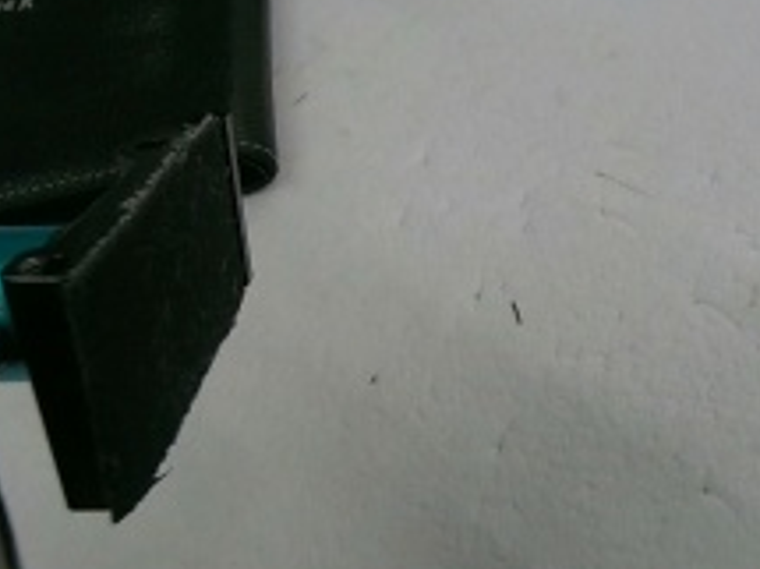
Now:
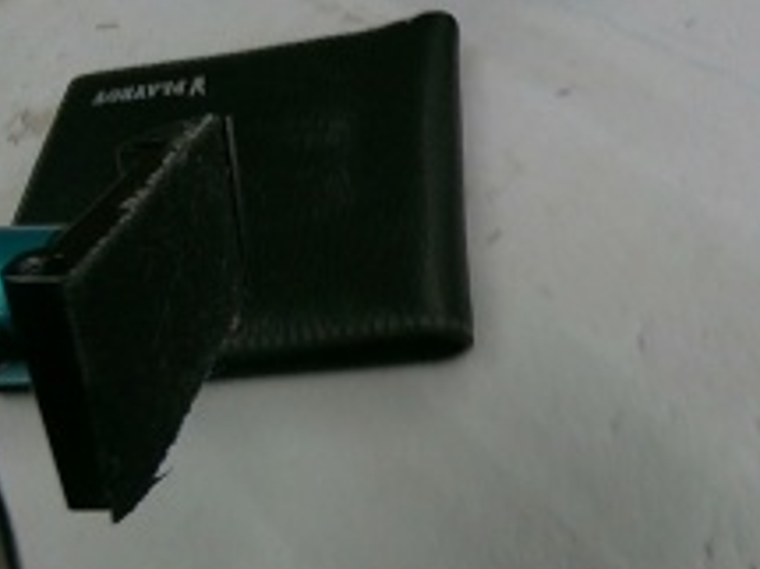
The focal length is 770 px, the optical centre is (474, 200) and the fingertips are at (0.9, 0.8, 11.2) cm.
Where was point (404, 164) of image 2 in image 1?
[215, 39]
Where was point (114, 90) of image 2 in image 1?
out of view
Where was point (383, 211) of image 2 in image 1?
[195, 74]
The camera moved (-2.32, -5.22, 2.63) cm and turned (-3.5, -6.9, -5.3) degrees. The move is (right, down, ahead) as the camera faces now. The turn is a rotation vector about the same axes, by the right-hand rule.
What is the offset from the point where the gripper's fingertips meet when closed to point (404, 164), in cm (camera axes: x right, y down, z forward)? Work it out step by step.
Match in image 1: (215, 39)
Lens distortion: small
Without the rotation = (215, 39) rotated by (3.5, 6.9, 5.3) degrees = (329, -24)
Disparity in y = -24 − 164 = -188 px
Pixels from centre = -24 − 200 = -224 px
Depth = (focal length × move down − pixels from centre × move ahead) / disparity = (770 × (-5.22) − (-224) × 2.63) / (-188) = (-4019.4 − (-589.12)) / (-188) = -3430.28 / (-188) = 18.2 cm
Right of the camera = (x − centre x) × depth / focal length = (404 − 474) × 18.2 / 770 = -1.7 cm
Down from the camera = (y − centre y) × depth / focal length = (164 − 200) × 18.2 / 770 = -0.9 cm
From the fingertips = (right, down, depth) − fingertips = (-1.7, -0.9, 18.2) − (0.9, 0.8, 11.2) = (-2.6, -1.7, 7.0) cm
Would the fingertips close on that exact spot? no
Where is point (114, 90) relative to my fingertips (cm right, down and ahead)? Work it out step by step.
Match in image 1: out of view, so can't triangulate
Estimated depth ≈ 21.2 cm
Right of the camera = (x − centre x) × depth / focal length = (114 − 474) × 21.2 / 770 = -9.9 cm
Down from the camera = (y − centre y) × depth / focal length = (90 − 200) × 21.2 / 770 = -3.0 cm
From the fingertips = (right, down, depth) − fingertips = (-9.9, -3.0, 21.2) − (0.9, 0.8, 11.2) = (-10.8, -3.8, 10.0) cm
Would the fingertips close on that exact spot? no
